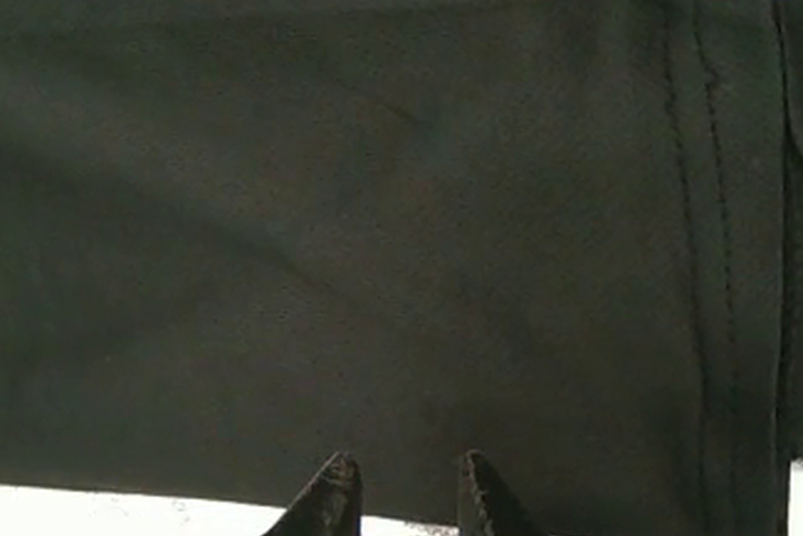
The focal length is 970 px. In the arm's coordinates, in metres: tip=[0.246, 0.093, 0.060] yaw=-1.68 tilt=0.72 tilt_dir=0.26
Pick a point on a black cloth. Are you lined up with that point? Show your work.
Black cloth: at (132, 117)
Spot straight below the gripper: (485, 394)
Gap right in the image: about -0.076 m
Gap up in the image: about 0.055 m
Image right, in the arm's axes = (cos(yaw), sin(yaw)) = (cos(-1.68), sin(-1.68)) = (-0.109, -0.994)
Image up, in the arm's axes = (-sin(yaw), cos(yaw)) = (0.994, -0.109)
Move = gap right * image right + gap up * image up = -0.076 * (-0.109, -0.994) + 0.055 * (0.994, -0.109) = (0.063, 0.070) m
Target = tip + move = (0.246, 0.093) + (0.063, 0.070) = (0.309, 0.163) m
Distance to move = sqrt(0.063^2 + 0.070^2) = 0.094 m
Lined up (within 0.02 m)? 0.094 >= 0.02, so no
